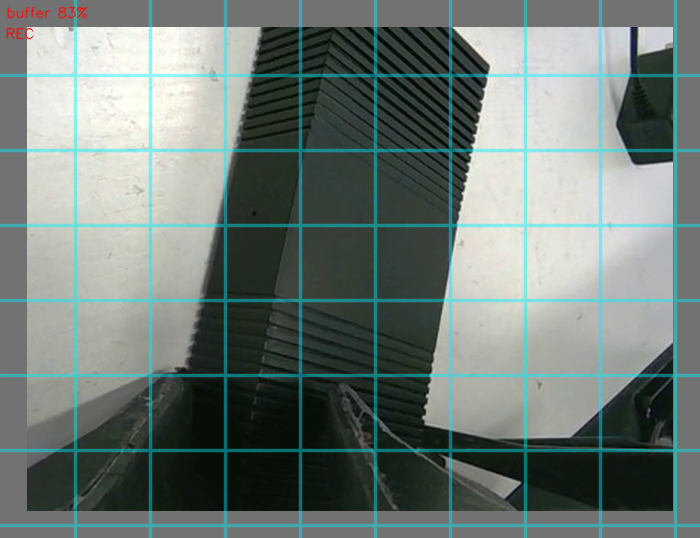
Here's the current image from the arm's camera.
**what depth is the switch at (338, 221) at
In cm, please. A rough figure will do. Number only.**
15

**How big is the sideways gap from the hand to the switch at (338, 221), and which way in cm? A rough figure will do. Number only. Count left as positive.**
-2

